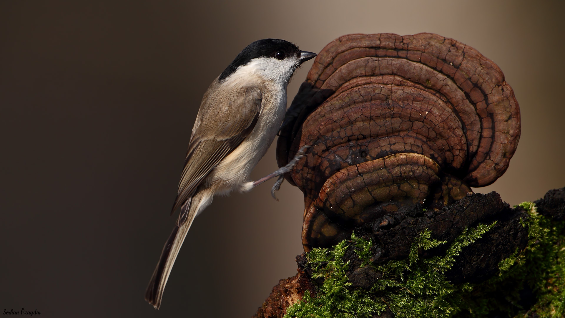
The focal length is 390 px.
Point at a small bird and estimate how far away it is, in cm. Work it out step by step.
Pixel: (231, 138)
Opposite edges: (147, 301), (283, 41)
Apparent size = sqrt((283 - 147)^2 + (301 - 41)^2) = 293 px
True size ≈ 11.8 cm
Distance = focal length * true size / apparent size = 390 * 11.8 / 293 = 15.7 cm
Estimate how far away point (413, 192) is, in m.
0.11
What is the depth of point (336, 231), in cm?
11.9
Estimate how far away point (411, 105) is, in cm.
11.8
